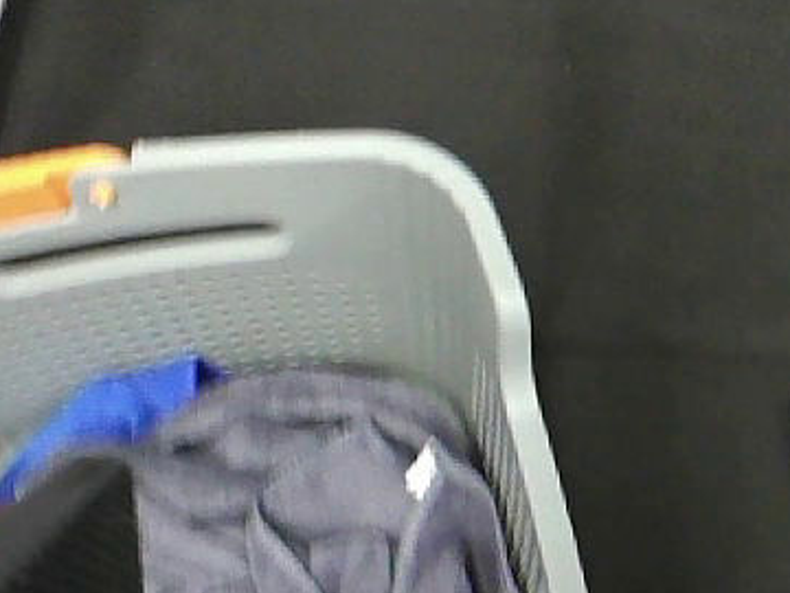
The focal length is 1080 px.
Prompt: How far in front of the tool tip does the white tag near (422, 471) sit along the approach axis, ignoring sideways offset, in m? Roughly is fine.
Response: Approx. 0.29 m

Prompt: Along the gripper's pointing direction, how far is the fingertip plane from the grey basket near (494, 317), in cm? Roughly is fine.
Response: Approx. 22 cm

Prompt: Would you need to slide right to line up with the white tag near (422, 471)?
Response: No

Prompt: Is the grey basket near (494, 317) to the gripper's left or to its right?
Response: Right

